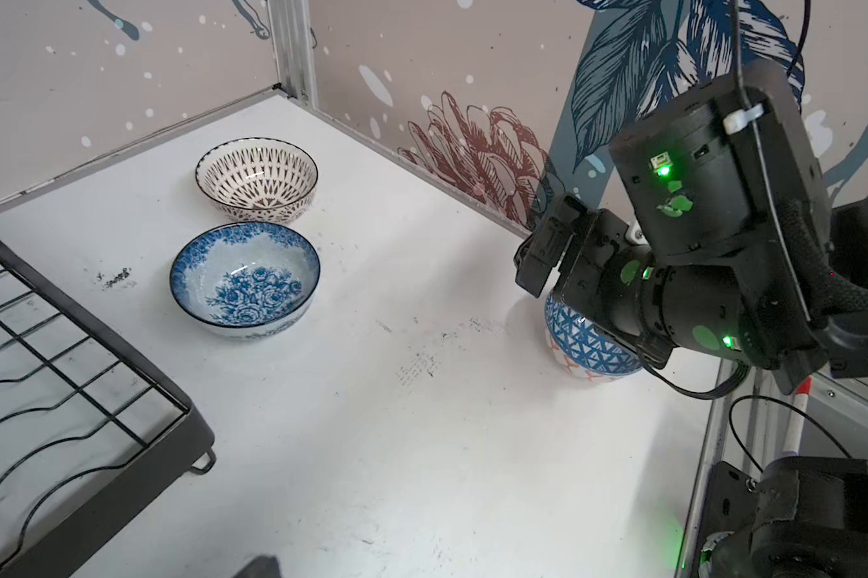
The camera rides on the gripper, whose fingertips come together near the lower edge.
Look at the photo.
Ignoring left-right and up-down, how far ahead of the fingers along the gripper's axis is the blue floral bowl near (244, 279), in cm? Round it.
34 centimetres
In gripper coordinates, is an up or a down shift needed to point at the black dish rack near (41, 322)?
Down
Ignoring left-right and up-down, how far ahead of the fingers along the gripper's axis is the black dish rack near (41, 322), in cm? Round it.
26 centimetres
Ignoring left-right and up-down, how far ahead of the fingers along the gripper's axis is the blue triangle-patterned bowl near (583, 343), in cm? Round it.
30 centimetres
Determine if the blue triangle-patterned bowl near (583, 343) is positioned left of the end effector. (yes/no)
No
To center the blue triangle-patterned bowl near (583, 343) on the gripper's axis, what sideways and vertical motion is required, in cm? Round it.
9 centimetres right, 11 centimetres down
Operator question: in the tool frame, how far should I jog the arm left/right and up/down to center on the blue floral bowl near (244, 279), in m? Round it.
0.24 metres left, 0.07 metres down
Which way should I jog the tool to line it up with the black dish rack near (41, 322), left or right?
Left
